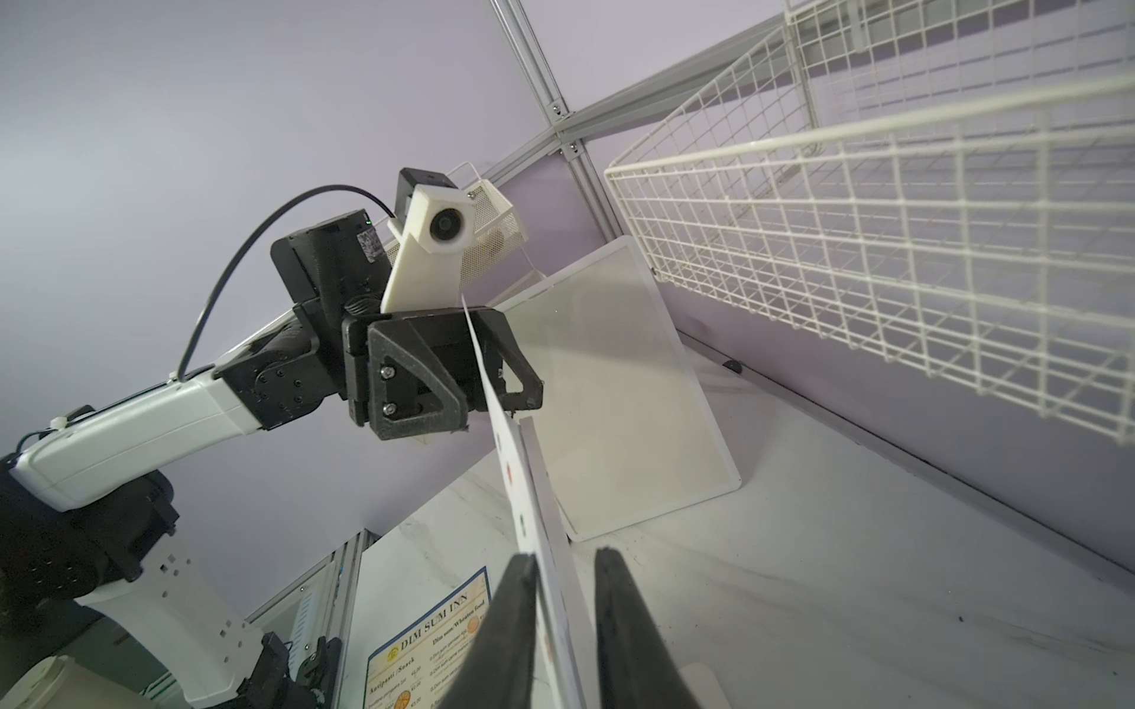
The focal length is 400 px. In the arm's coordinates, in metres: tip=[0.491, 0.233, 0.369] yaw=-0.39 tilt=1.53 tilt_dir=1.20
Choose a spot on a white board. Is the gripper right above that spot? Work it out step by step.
White board: at (636, 454)
Going straight down, the gripper lands at: (563, 573)
Error right in the image ≈ -0.032 m (measured in the arm's xy plane; from this camera angle, the point appears right of the landing spot)
Error up in the image ≈ 0.302 m
Image right, in the arm's axes = (cos(yaw), sin(yaw)) = (cos(-0.39), sin(-0.39)) = (0.925, -0.380)
Image up, in the arm's axes = (-sin(yaw), cos(yaw)) = (0.380, 0.925)
Move = error right × image right + error up × image up = -0.032 × (0.925, -0.380) + 0.302 × (0.380, 0.925) = (0.085, 0.292) m
New position = tip + move = (0.491, 0.233) + (0.085, 0.292) = (0.576, 0.525) m
Distance to move = √(0.085² + 0.292²) = 0.304 m
Lined up (within 0.02 m)? 0.304 ≥ 0.02, so no
